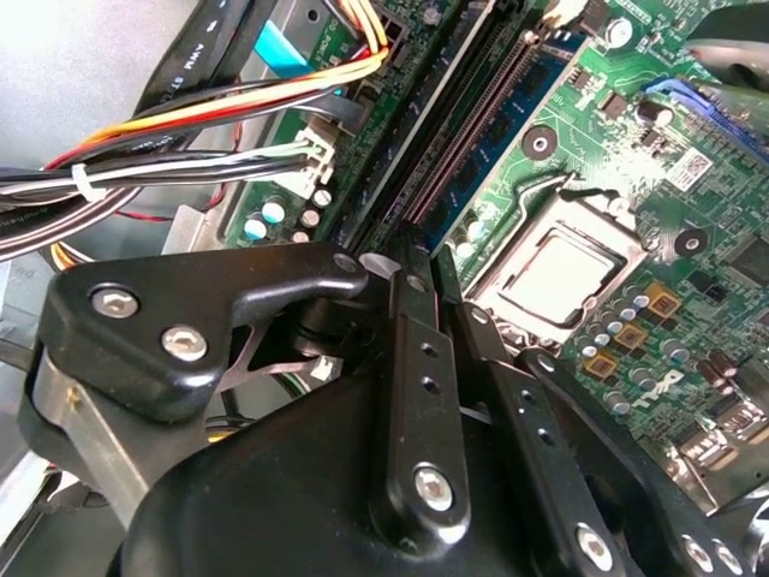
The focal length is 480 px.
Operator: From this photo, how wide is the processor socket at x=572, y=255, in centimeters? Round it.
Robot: Just about 6 cm.
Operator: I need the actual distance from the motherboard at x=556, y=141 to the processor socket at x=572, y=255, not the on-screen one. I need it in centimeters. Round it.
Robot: 4 cm
